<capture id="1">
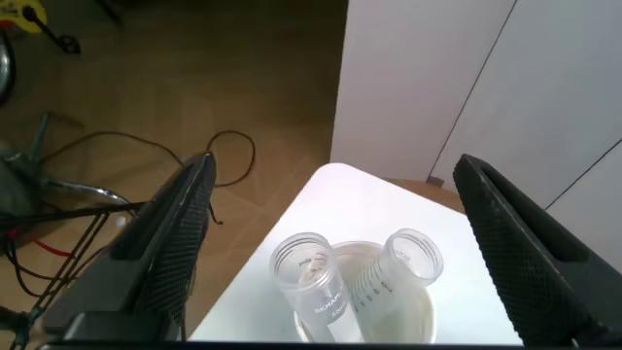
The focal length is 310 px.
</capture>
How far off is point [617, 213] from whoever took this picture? About 0.9 m.
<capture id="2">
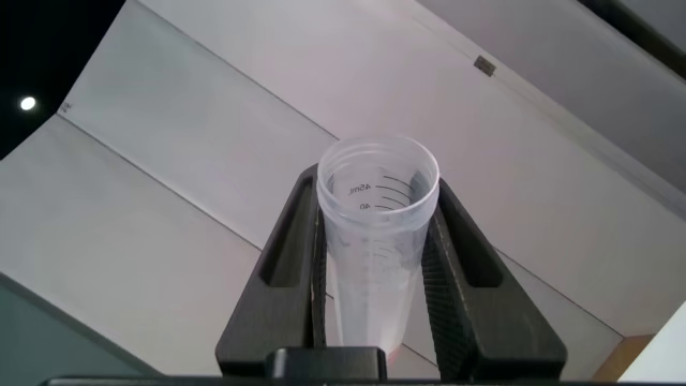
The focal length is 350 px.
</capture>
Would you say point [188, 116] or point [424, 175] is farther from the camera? Point [188, 116].
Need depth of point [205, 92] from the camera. About 1.1 m.
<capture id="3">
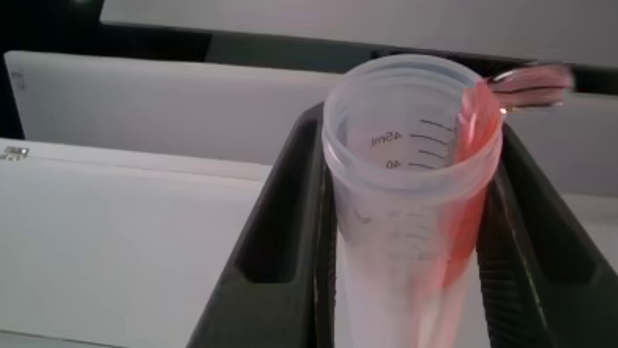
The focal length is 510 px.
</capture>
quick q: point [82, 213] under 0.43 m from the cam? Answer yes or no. No.
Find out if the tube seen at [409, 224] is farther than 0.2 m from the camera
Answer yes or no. No.
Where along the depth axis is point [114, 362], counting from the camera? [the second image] About 1.2 m.
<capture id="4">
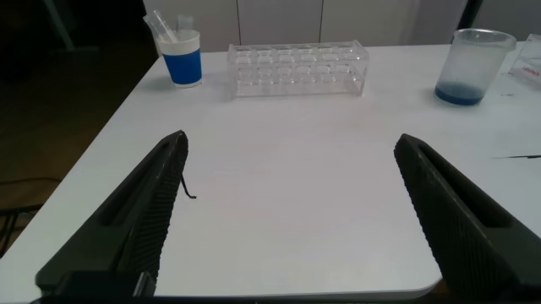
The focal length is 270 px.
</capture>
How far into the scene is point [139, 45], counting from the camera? About 3.0 m.
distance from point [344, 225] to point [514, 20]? About 1.9 m.
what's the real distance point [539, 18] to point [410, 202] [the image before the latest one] About 1.5 m.
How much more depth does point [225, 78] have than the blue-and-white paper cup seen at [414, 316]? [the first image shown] About 1.6 m.
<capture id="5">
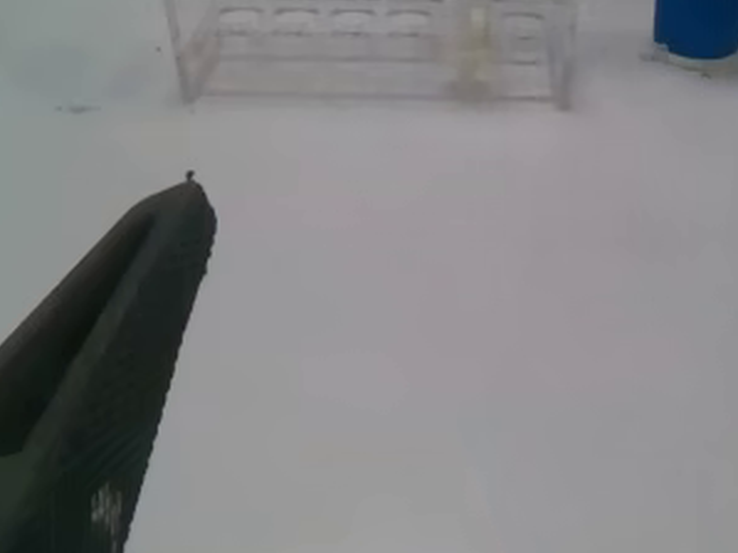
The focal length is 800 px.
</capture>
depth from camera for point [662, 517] About 0.3 m.
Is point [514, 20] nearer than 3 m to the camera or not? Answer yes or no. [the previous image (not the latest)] Yes.
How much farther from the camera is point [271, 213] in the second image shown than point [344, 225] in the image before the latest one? 0.8 m.
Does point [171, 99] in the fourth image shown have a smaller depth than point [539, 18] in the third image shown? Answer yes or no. Yes.
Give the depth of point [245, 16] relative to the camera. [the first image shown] About 2.3 m.
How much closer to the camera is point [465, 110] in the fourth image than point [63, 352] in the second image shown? 0.8 m.
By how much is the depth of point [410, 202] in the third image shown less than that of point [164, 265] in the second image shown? 1.0 m.
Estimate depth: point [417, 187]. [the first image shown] About 1.3 m.
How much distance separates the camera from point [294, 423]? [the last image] About 0.3 m.
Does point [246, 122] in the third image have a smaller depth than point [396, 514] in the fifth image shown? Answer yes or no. No.
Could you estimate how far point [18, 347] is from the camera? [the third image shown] About 1.2 m.
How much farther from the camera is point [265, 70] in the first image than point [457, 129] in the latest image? 1.4 m.
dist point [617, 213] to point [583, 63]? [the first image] About 0.4 m.
